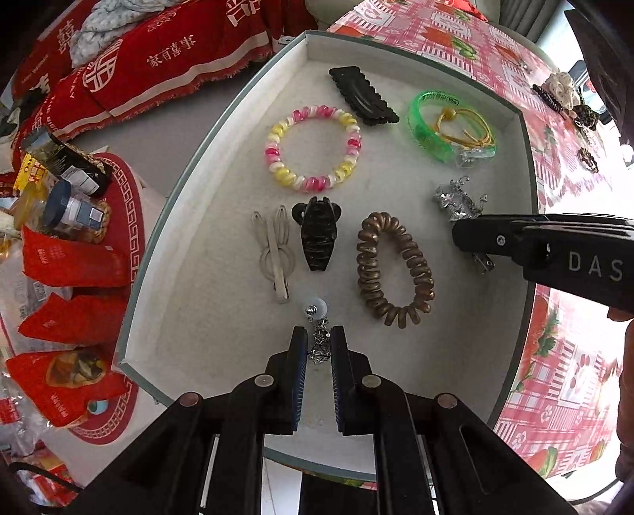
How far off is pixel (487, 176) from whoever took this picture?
14.4 centimeters.

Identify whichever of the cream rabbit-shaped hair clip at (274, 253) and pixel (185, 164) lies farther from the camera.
Pixel (185, 164).

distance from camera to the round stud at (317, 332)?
12.7 centimeters.

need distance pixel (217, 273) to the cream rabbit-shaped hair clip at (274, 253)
3.7 centimeters.

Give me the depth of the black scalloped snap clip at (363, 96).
14.9 centimeters.

